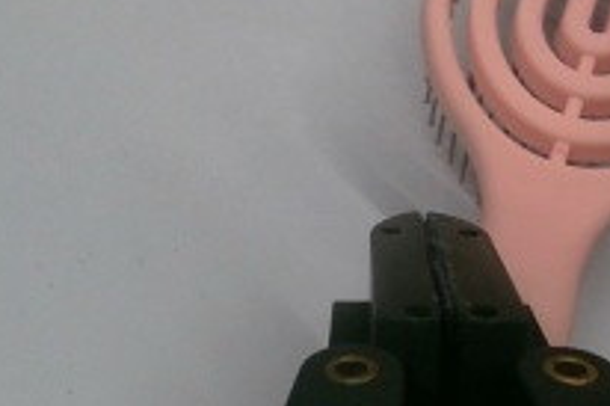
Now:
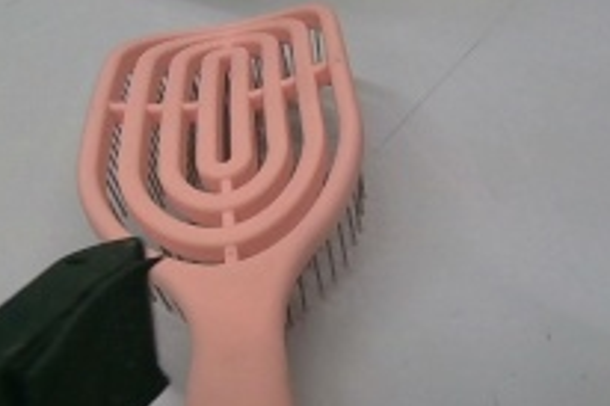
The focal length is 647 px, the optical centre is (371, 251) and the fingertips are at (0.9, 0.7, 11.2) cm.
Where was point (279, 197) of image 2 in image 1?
out of view
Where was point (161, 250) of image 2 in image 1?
[485, 107]
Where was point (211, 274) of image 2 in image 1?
[529, 164]
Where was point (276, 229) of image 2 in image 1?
out of view
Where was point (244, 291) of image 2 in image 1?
[558, 204]
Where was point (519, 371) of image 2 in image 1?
out of view
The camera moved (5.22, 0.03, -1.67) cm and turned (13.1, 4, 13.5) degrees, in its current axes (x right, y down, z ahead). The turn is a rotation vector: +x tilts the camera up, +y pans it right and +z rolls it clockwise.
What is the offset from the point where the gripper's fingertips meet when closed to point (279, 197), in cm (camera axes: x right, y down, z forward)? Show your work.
Same point in image 1: out of view, so can't triangulate
Estimated depth ≈ 15.2 cm
Right of the camera = (x − centre x) × depth ÷ focal length = (279 − 371) × 15.2 ÷ 647 = -2.2 cm
Down from the camera = (y − centre y) × depth ÷ focal length = (197 − 251) × 15.2 ÷ 647 = -1.3 cm
Offset = (right, down, depth) − fingertips = (-2.2, -1.3, 15.2) − (0.9, 0.7, 11.2) = (-3.1, -2.0, 4.0) cm
Between the fingers? no
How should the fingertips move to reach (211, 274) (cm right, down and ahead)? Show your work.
Same point in image 1: (529, 164)
Lens distortion: small
Corrected for the turn = (529, 164) rotated by (-13.1, -4, -13.5) degrees = (474, 283)
Parallax in x = 474 − 211 = 263 px
Pixels from centre = 474 − 371 = 103 px
Depth = (focal length × move right − pixels from centre × move ahead) ÷ parallax = (647 × 5.22 − 103 × (-1.67)) ÷ 263 = (3377.34 − (-172.01)) ÷ 263 = 3549.35 ÷ 263 = 13.5 cm
Right of the camera = (x − centre x) × depth ÷ focal length = (211 − 371) × 13.5 ÷ 647 = -3.3 cm
Down from the camera = (y − centre y) × depth ÷ focal length = (274 − 251) × 13.5 ÷ 647 = 0.5 cm
Offset = (right, down, depth) − fingertips = (-3.3, 0.5, 13.5) − (0.9, 0.7, 11.2) = (-4.2, -0.2, 2.3) cm
Between the fingers? no
